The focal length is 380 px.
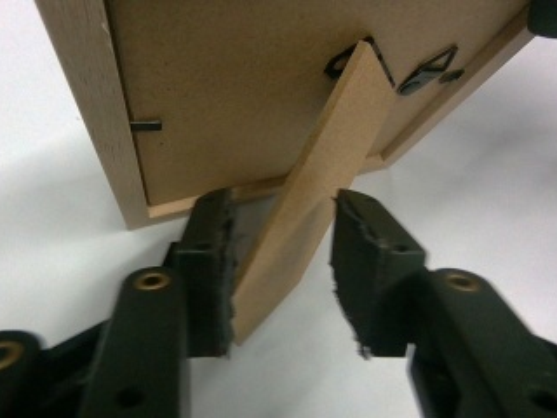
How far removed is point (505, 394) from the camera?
0.158 ft

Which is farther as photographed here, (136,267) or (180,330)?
(136,267)

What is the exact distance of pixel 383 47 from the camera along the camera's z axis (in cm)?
9.5

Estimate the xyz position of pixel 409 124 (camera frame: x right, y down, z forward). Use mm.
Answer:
(53, -34, 158)

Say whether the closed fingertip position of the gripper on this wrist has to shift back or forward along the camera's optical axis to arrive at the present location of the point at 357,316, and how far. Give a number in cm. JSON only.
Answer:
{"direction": "back", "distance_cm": 3.0}

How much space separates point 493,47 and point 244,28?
9.8 centimetres

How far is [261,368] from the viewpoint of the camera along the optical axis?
0.410 ft

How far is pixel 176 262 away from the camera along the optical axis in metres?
0.071

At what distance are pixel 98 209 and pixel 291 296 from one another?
82mm

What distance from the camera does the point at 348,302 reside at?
0.289 ft

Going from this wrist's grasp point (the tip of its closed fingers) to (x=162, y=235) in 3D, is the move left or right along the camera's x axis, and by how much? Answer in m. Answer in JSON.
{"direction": "left", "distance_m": 0.045}

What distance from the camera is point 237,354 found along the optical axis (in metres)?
0.125

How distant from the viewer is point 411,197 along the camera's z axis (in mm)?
173

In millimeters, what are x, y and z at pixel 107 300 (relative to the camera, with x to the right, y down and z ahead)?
(-60, 32, 126)

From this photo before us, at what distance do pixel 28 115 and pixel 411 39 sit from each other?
156mm

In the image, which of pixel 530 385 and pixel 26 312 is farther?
pixel 26 312

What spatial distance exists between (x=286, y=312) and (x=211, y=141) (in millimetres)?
69

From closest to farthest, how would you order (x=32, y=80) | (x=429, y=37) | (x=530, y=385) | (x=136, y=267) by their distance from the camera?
(x=530, y=385) → (x=429, y=37) → (x=136, y=267) → (x=32, y=80)

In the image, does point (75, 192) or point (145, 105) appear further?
point (75, 192)

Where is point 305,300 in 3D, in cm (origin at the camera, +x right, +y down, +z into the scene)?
(1.0, 3.4, 14.0)

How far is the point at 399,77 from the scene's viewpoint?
0.113m

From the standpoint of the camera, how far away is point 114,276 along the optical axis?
0.131 metres

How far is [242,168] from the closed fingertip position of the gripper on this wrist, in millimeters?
29

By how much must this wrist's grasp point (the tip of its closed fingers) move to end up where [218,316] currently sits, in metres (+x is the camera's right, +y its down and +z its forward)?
(-0.013, 0.015, -0.038)

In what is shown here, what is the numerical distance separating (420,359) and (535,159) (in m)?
0.173

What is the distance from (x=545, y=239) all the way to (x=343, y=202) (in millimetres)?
134

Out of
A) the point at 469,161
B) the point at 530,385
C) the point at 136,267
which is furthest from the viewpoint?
the point at 469,161
